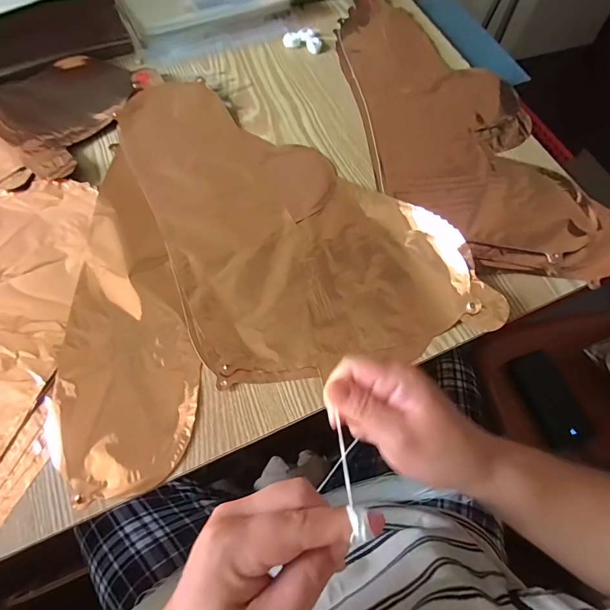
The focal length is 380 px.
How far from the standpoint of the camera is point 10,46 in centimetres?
44.3

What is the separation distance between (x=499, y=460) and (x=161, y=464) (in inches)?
9.61

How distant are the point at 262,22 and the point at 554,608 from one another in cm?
69.5

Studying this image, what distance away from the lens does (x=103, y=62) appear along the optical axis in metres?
0.477

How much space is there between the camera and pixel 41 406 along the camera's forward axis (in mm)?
316

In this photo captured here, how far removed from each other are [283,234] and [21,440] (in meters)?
0.286

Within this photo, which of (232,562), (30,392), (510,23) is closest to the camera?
(232,562)

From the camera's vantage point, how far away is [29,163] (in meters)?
0.402

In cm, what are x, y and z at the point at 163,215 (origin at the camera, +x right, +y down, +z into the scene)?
(-14.7, -9.3, 39.4)

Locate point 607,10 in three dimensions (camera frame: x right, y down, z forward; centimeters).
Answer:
(152.0, -148.4, 191.5)

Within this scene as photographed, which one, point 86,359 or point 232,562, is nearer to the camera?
point 232,562

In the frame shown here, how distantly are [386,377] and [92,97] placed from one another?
47.2 cm

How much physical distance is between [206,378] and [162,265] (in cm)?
12.2

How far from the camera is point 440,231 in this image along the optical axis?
37.1 cm

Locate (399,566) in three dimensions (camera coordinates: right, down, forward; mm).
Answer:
(79, 218, 318)

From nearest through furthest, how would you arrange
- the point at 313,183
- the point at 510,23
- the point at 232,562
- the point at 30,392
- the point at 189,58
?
the point at 232,562 < the point at 30,392 < the point at 313,183 < the point at 189,58 < the point at 510,23

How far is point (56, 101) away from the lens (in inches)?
17.70

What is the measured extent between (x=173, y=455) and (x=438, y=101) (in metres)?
0.493

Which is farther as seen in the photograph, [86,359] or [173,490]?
[173,490]

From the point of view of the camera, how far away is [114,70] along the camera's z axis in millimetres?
470

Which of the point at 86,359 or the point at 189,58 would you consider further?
the point at 189,58

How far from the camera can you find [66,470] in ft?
0.986

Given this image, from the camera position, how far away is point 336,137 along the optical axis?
0.453m
